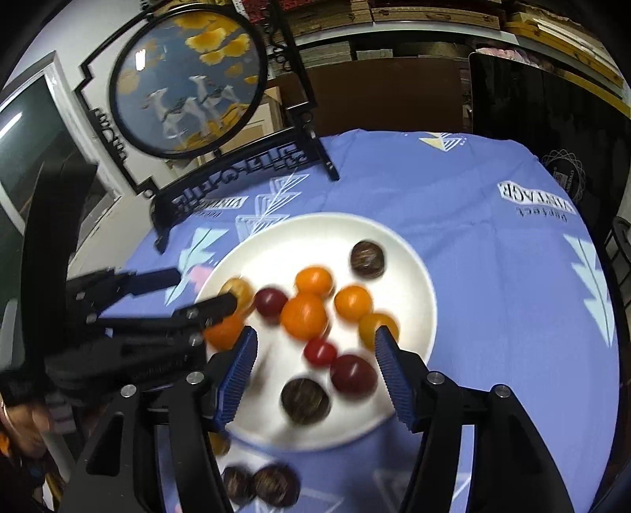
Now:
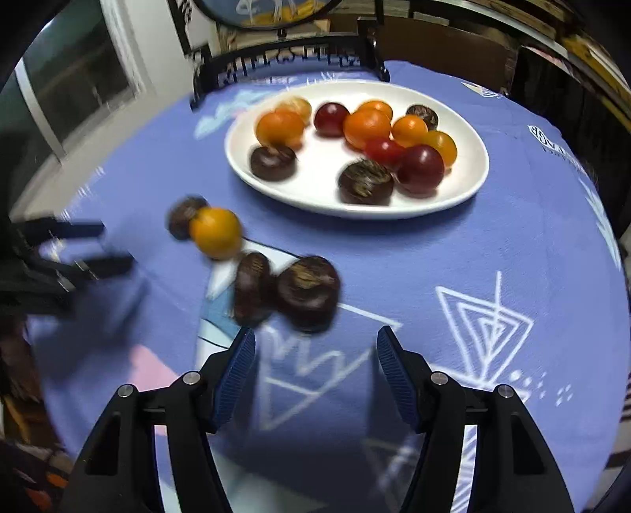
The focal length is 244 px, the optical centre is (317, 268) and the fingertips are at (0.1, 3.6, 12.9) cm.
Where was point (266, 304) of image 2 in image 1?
[249, 495]
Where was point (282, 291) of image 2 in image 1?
[257, 490]
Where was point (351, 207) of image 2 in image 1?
[296, 440]
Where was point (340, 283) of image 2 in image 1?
[299, 482]
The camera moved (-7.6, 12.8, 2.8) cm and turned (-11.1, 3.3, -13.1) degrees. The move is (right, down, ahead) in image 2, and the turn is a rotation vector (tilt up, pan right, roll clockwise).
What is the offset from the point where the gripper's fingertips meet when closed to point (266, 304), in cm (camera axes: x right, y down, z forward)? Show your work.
Match in image 1: (249, 495)
Lens distortion: too large to triangulate
Estimated depth ≈ 13.3 cm
Right of the camera = (x − centre x) × depth ÷ focal length = (266 − 317) × 13.3 ÷ 244 = -2.8 cm
Down from the camera = (y − centre y) × depth ÷ focal length = (304 − 268) × 13.3 ÷ 244 = 2.0 cm
Offset = (right, down, depth) − fingertips = (-2.8, 2.0, 13.3) − (0.1, 3.6, 12.9) = (-2.9, -1.6, 0.4) cm
Would closing now pinch that exact spot? maybe
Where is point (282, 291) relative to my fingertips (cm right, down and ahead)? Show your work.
Match in image 1: (257, 490)
Lens distortion: too large to triangulate
Estimated depth ≈ 13.4 cm
Right of the camera = (x − centre x) × depth ÷ focal length = (282 − 317) × 13.4 ÷ 244 = -1.9 cm
Down from the camera = (y − centre y) × depth ÷ focal length = (291 − 268) × 13.4 ÷ 244 = 1.3 cm
Offset = (right, down, depth) − fingertips = (-1.9, 1.3, 13.4) − (0.1, 3.6, 12.9) = (-2.0, -2.3, 0.5) cm
Would closing now pinch that exact spot? no
